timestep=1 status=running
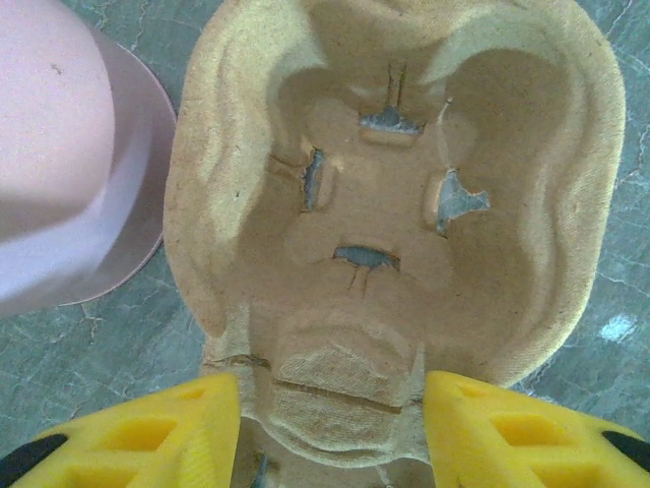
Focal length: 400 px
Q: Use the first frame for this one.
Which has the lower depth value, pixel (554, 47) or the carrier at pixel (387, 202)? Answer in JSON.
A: {"estimate": "pixel (554, 47)"}
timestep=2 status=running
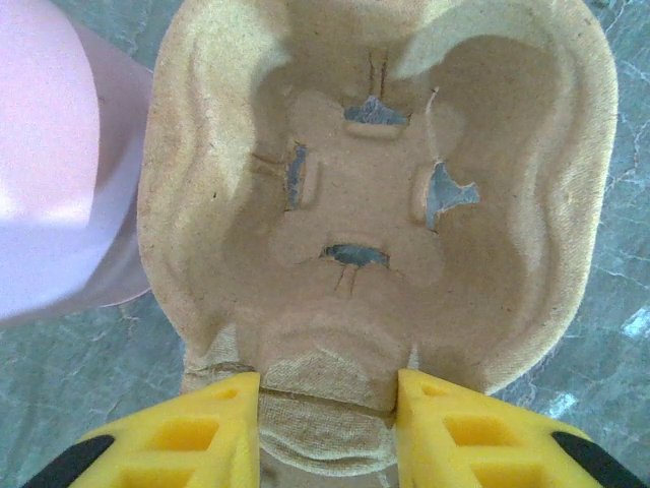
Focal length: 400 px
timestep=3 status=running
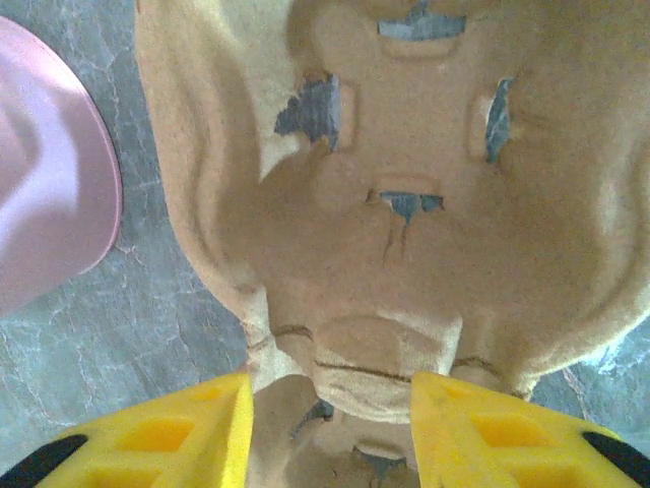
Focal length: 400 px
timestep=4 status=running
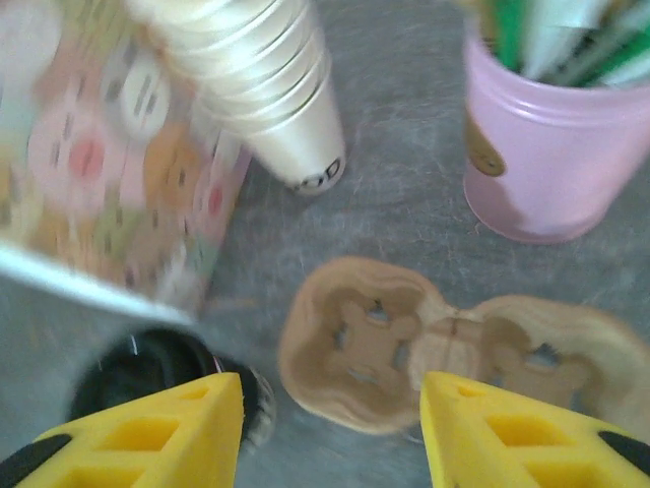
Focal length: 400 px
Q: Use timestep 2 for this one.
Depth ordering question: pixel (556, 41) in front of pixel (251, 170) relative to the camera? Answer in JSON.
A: {"estimate": true}
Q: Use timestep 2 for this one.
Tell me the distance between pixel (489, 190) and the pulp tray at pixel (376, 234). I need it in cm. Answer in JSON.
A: {"estimate_cm": 3.8}
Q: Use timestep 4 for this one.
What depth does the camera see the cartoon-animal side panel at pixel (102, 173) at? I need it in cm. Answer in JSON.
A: {"estimate_cm": 23.8}
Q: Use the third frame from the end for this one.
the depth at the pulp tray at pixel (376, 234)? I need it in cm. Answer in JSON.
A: {"estimate_cm": 12.8}
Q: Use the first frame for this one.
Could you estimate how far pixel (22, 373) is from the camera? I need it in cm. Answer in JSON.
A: {"estimate_cm": 15.4}
